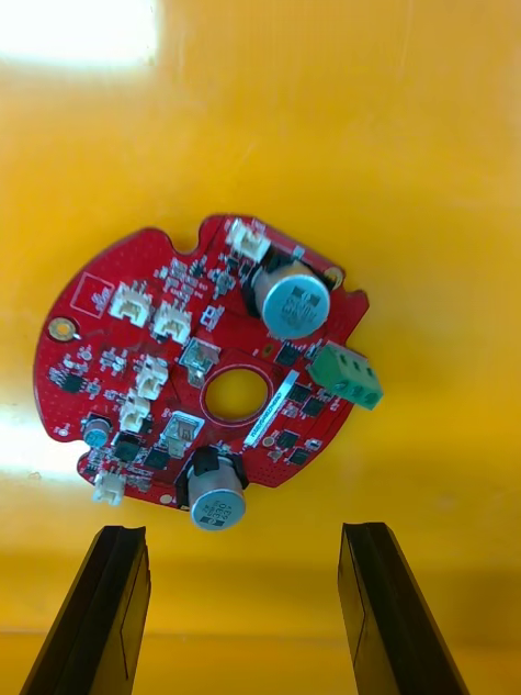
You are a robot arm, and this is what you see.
* **deeper of point (389, 20) and point (306, 433):** Point (306, 433)
* **more remote of point (324, 367) and point (432, 492):** Point (432, 492)
* **measured depth of the board at pixel (161, 358):** 11.2 cm
* **point (210, 621) z distance from camera:** 17.1 cm
* **lens-to-point (61, 143) distance:** 10.1 cm
* **estimated depth of point (58, 49):** 9.4 cm
